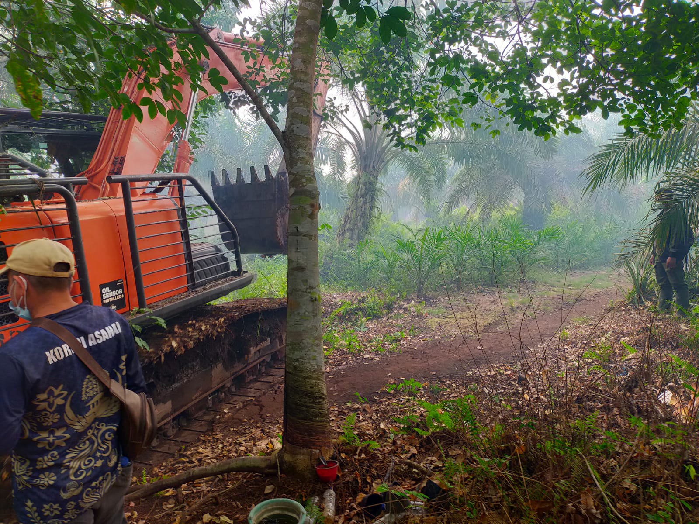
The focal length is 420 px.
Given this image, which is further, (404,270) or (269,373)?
(404,270)

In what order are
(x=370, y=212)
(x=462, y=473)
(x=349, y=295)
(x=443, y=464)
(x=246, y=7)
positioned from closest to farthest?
(x=462, y=473), (x=443, y=464), (x=246, y=7), (x=349, y=295), (x=370, y=212)

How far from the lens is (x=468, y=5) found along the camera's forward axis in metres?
5.53

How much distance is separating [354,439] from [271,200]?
375 cm

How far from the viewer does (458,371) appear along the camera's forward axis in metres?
5.83

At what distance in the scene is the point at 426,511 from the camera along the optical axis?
8.27 feet

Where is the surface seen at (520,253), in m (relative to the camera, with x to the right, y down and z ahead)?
(5.15, -0.26, 12.55)

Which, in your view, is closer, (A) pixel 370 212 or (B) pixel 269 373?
(B) pixel 269 373

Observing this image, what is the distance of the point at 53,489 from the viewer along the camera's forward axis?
188cm

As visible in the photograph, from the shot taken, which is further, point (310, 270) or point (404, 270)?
point (404, 270)

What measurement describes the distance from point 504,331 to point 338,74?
21.1ft

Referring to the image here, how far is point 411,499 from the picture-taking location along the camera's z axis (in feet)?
8.60

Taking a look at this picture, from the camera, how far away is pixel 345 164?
2152cm

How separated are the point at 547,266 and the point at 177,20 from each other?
47.7 feet

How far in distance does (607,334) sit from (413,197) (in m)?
27.0

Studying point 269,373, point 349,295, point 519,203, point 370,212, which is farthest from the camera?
point 519,203

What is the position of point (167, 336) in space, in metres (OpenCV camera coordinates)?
(-1.79, 0.74, 4.13)

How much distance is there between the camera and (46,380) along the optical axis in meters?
1.82

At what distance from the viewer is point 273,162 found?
2653cm

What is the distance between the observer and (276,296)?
33.9ft

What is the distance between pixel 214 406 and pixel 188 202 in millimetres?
19608

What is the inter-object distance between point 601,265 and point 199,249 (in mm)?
16812

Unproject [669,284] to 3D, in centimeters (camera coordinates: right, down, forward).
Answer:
(603, 43, 789)
